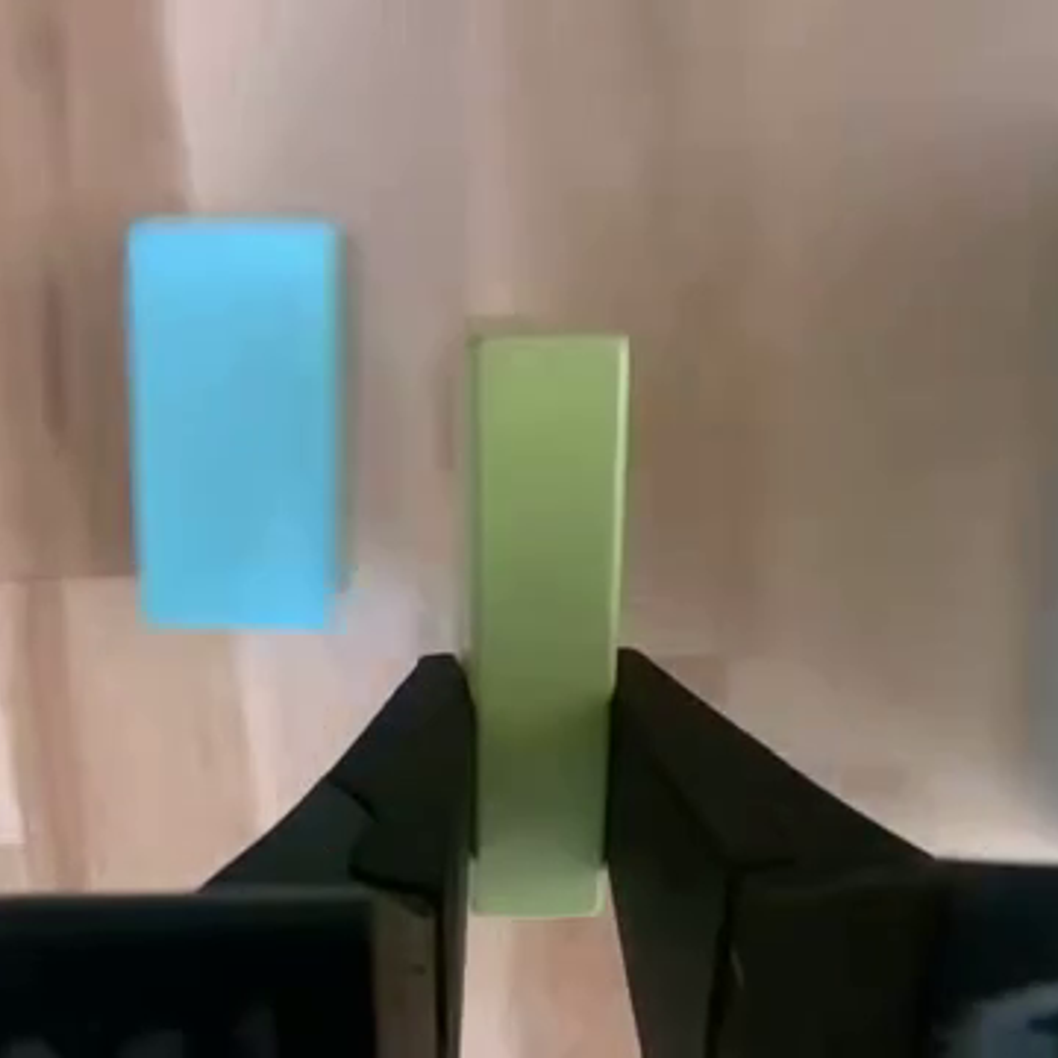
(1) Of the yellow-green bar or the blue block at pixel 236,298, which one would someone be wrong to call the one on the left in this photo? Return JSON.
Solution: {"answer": "the yellow-green bar"}
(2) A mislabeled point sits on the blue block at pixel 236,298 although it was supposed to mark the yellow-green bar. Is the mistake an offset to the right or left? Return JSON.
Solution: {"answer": "left"}
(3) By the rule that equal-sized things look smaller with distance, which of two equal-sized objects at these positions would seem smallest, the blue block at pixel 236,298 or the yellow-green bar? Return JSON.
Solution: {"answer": "the blue block"}
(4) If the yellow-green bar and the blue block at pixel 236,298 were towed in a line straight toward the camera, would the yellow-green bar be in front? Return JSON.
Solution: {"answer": "yes"}
